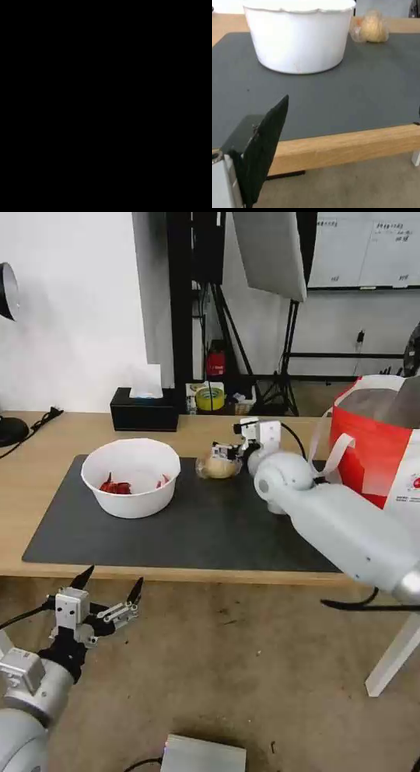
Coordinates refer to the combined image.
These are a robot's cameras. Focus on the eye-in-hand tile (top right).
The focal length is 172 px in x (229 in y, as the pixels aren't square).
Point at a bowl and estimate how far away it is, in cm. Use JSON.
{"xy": [299, 31], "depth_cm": 27.7}
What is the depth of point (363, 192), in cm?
102.6
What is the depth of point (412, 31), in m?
0.637
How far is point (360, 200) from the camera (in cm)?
99.3
